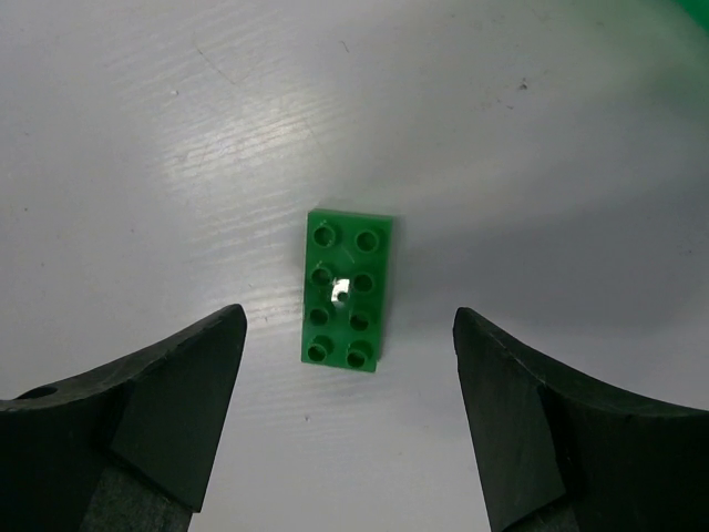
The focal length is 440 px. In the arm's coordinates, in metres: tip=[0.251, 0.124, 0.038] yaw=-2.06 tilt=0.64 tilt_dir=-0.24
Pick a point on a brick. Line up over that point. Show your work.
Brick: at (348, 290)
Going straight down, the gripper lands at: (359, 299)
Error right in the picture ~ -0.004 m
Error up in the picture ~ 0.003 m
Picture right, in the arm's axes = (cos(yaw), sin(yaw)) = (cos(-2.06), sin(-2.06)) = (-0.470, -0.883)
Picture up, in the arm's axes = (-sin(yaw), cos(yaw)) = (0.883, -0.470)
Move = error right * picture right + error up * picture up = -0.004 * (-0.470, -0.883) + 0.003 * (0.883, -0.470) = (0.005, 0.002) m
New position = tip + move = (0.251, 0.124) + (0.005, 0.002) = (0.256, 0.126) m
Length of the move = sqrt(0.005**2 + 0.002**2) = 0.005 m
Lined up before the move (within 0.02 m)? 0.005 < 0.02, so yes
